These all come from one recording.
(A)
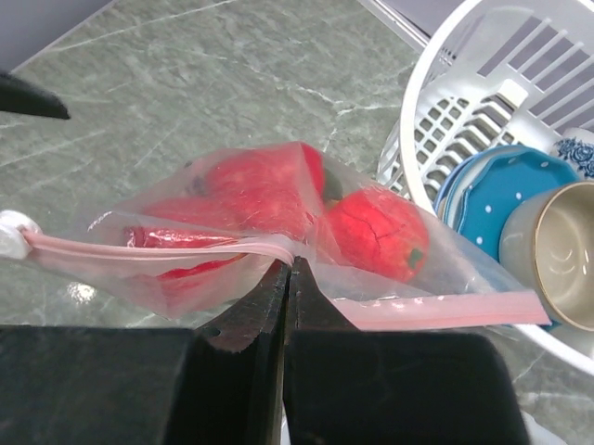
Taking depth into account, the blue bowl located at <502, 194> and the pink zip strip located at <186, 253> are 37.6cm apart.
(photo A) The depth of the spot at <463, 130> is 46.9cm.
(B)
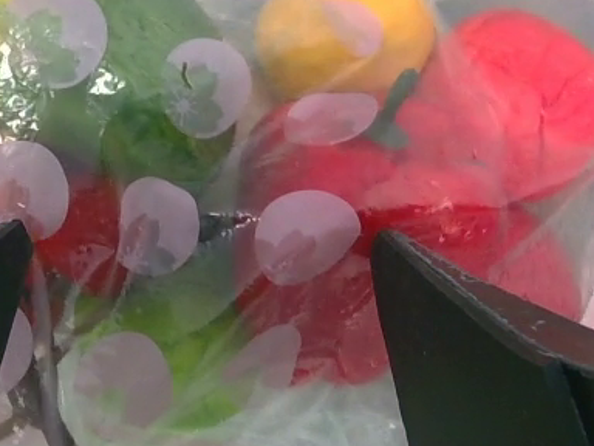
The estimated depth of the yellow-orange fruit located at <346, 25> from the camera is 18.0cm.
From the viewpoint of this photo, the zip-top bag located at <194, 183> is 14.8cm away.
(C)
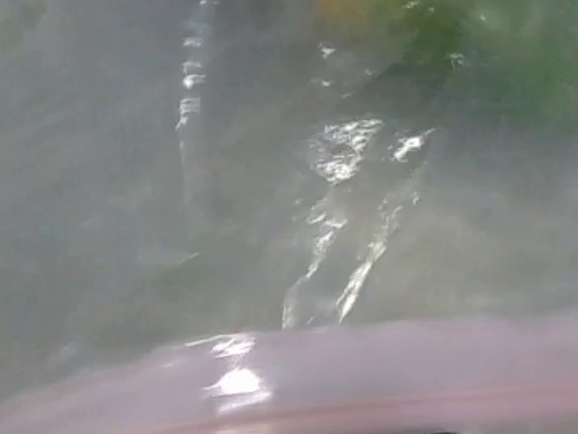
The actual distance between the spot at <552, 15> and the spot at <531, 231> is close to 7.1cm.
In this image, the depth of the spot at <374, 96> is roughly 21.2cm.
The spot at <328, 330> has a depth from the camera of 19.4cm.
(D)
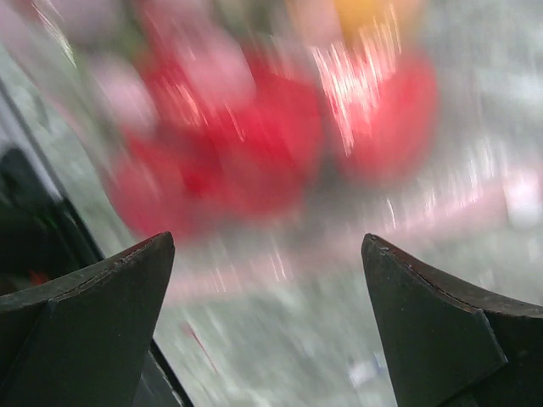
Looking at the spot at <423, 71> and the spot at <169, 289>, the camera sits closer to the spot at <423, 71>.
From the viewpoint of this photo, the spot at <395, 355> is 10.8cm away.
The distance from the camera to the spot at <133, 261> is 11.1cm.
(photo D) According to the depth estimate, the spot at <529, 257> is 17.9cm from the camera.
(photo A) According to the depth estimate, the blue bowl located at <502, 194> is 39.8cm from the camera.
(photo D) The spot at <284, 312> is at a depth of 22.4cm.
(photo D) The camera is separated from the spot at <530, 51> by 18.5cm.
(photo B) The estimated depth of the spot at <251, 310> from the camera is 15.7cm.
